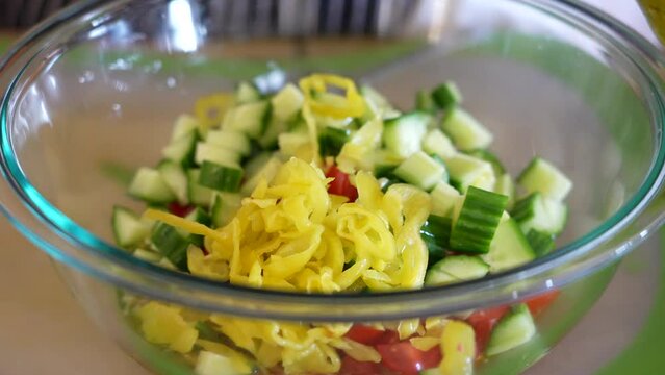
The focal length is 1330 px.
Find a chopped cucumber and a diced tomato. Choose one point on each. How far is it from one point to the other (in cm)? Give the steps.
Chopped cucumber: at (478, 221), depth: about 41.4 cm
Diced tomato: at (485, 325), depth: about 38.0 cm
Offset across the image: about 2.9 cm
Depth offset = 41.4 - 38.0 = 3.4 cm
Total distance = sqrt(offset across the image^2 + depth offset^2) = sqrt(2.9^2 + 3.4^2) = 4.5 cm
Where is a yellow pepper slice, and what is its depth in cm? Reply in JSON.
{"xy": [331, 99], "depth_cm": 48.4}
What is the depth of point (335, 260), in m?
0.391
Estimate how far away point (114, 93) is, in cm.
52.3
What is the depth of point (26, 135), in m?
0.453
